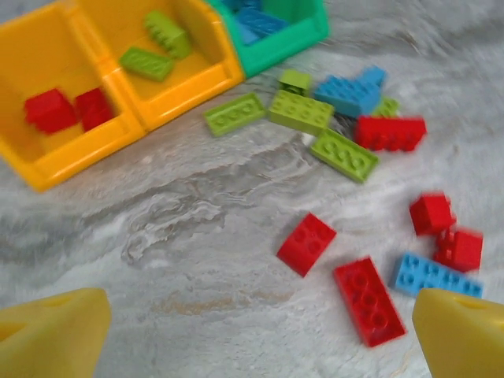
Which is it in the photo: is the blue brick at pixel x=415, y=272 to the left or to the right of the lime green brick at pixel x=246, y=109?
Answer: Right.
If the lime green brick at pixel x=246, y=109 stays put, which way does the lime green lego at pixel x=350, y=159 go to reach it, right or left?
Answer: Left.
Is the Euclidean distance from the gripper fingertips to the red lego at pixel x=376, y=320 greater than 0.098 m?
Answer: Yes.
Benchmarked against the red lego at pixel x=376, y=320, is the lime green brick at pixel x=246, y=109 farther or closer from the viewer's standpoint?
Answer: Farther.
